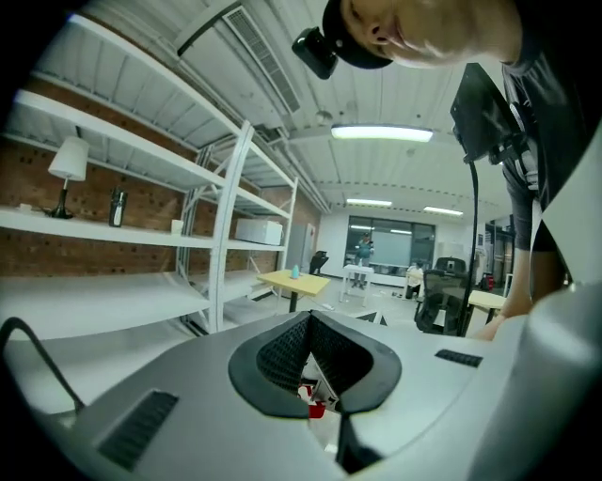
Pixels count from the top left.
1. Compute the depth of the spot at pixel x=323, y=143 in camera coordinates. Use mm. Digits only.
2515
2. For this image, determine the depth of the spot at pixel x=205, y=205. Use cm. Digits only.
141.9
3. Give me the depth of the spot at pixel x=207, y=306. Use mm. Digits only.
844
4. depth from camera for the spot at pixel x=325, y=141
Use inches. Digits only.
96.1
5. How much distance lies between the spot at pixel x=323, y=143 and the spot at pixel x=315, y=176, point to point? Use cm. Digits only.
157.3
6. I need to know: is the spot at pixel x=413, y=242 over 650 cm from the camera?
nope
